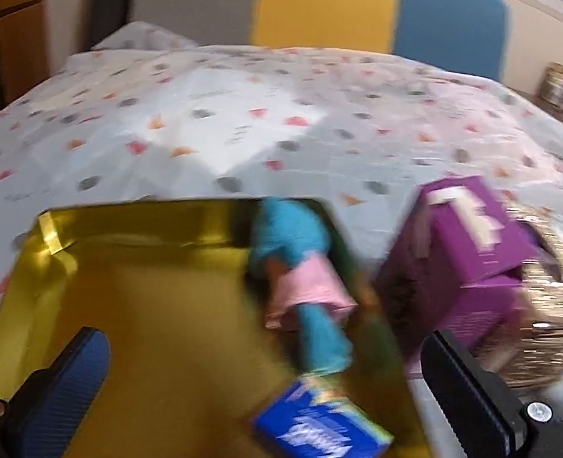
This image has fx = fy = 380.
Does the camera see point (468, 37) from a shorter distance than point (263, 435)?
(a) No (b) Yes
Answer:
a
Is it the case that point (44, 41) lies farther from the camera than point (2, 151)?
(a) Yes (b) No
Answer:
a
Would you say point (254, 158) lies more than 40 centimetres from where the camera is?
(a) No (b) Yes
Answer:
b
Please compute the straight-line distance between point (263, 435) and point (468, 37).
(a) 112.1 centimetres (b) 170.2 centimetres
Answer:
a
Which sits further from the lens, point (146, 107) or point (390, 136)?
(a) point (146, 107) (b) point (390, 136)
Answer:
b
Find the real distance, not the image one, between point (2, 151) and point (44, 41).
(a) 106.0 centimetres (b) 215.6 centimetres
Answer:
a
